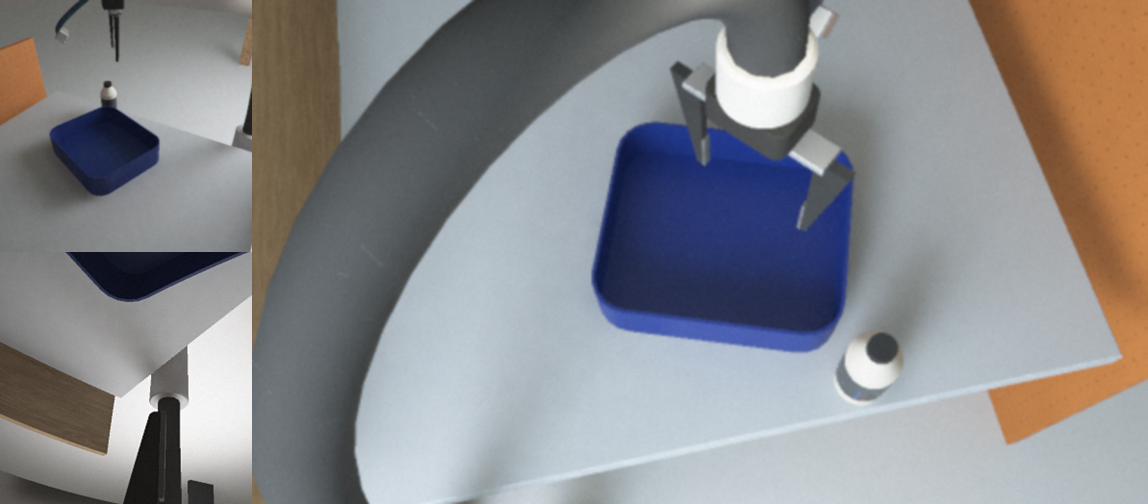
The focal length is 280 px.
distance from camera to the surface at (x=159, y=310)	17.5 inches.
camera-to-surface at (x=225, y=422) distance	78.5 inches.
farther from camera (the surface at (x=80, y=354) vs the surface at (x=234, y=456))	The surface at (x=234, y=456).
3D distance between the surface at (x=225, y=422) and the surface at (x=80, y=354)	67.1 inches.
